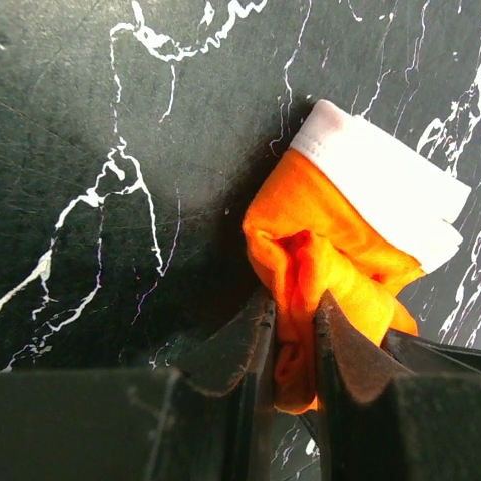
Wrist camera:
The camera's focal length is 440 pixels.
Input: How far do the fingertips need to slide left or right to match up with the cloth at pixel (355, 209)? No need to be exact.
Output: Right by 2 cm
